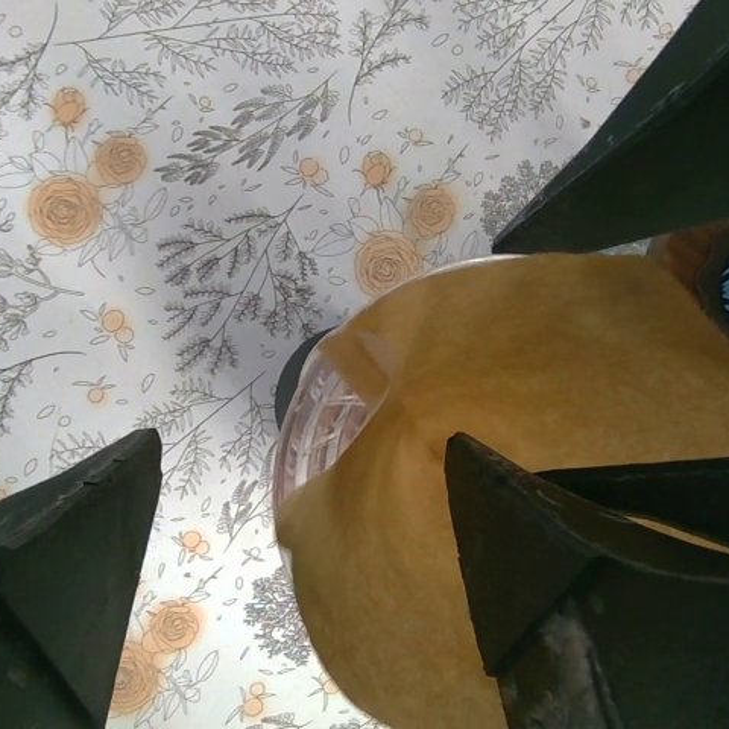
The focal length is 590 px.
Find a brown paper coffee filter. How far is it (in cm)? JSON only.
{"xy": [570, 360], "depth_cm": 13.7}
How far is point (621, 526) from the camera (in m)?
0.087
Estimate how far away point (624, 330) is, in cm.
12.6
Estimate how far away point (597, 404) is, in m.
0.141
